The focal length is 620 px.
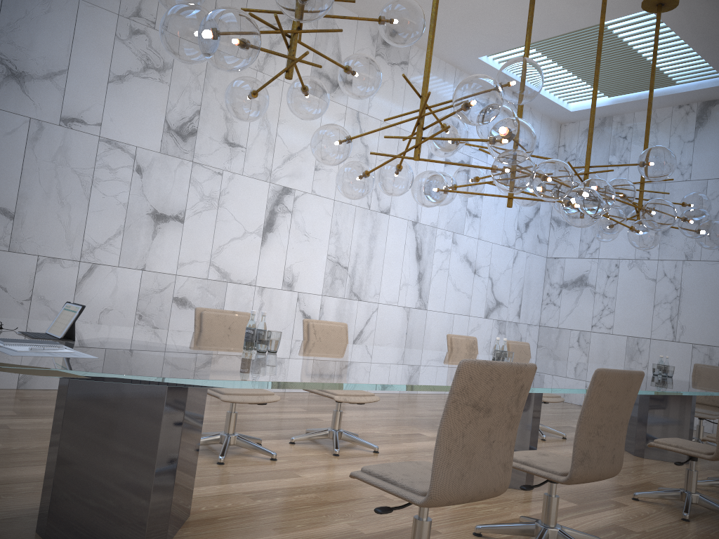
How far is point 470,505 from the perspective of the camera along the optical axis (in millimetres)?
3888

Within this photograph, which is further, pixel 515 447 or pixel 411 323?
pixel 411 323

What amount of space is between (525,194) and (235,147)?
11.6 ft

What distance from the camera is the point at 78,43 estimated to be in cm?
600

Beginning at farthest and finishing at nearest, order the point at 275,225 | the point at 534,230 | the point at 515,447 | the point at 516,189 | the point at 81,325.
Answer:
the point at 534,230 > the point at 275,225 > the point at 515,447 > the point at 516,189 > the point at 81,325

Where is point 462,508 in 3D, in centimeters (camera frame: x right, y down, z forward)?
(63, 146, 381)

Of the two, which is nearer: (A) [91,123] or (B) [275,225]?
(A) [91,123]

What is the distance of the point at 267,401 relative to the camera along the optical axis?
14.4 feet

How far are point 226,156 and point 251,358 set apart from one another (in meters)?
4.59

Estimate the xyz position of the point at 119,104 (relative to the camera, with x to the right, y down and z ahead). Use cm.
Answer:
(-242, -167, 627)

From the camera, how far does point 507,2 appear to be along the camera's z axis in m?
7.46

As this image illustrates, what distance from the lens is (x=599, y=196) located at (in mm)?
4185

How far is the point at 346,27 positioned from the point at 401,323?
4.10 m

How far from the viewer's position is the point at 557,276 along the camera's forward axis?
11.1 metres

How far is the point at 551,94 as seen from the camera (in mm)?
10389

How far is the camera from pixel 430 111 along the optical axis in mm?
4061

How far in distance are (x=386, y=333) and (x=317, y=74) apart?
3.60 meters

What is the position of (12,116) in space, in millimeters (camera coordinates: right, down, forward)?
(-3147, -1394, 5656)

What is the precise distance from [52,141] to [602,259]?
8.48 m

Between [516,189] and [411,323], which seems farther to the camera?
[411,323]

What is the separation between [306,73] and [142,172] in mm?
2503

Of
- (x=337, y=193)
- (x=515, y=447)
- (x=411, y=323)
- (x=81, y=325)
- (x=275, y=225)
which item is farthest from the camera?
(x=411, y=323)

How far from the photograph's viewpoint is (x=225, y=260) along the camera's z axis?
23.3ft
